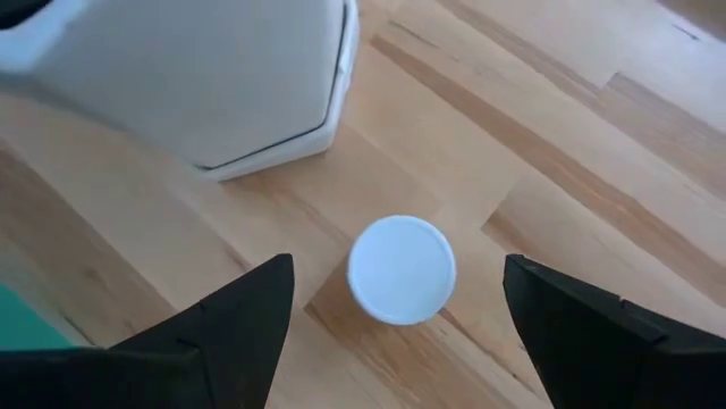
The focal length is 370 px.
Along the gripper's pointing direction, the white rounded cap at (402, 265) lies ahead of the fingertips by 1.0 centimeters.
